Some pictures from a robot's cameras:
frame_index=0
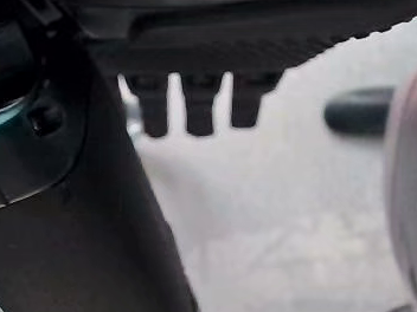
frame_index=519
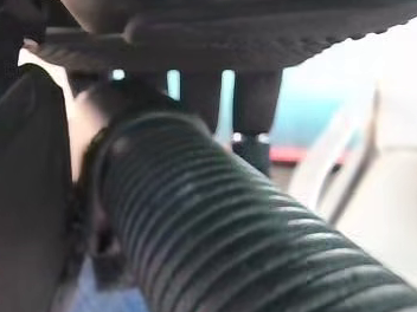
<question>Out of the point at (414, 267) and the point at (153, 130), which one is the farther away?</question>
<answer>The point at (414, 267)</answer>
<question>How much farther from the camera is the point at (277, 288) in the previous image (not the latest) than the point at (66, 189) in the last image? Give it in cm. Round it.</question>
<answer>54 cm</answer>
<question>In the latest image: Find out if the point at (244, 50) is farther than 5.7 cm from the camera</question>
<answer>Yep</answer>
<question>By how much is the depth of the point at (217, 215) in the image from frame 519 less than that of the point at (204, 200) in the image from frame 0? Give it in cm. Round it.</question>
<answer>60 cm</answer>
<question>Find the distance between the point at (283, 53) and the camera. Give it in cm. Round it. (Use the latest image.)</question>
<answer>Approximately 8 cm</answer>
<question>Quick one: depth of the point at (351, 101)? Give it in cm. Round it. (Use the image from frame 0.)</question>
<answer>Approximately 57 cm</answer>
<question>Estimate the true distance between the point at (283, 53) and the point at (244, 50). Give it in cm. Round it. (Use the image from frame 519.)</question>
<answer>Approximately 1 cm</answer>
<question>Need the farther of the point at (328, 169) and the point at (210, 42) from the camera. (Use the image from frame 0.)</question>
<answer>The point at (328, 169)</answer>
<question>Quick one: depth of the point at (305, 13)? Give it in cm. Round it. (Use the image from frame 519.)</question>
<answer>Approximately 6 cm</answer>
